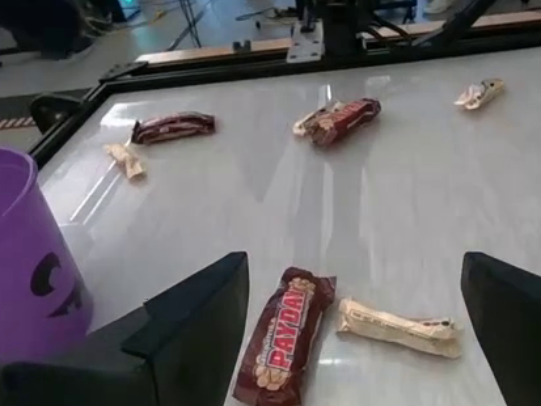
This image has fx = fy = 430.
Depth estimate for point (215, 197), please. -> 41.3 cm
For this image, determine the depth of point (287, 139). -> 47.1 cm
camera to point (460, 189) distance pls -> 35.0 cm
